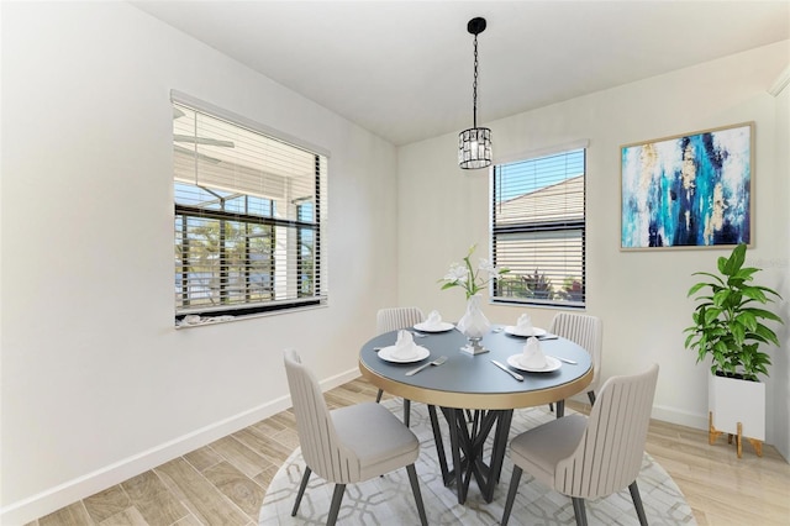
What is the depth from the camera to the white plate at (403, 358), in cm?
171.2
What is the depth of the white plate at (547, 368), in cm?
156.3
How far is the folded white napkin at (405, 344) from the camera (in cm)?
171.0
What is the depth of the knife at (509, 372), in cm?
151.9
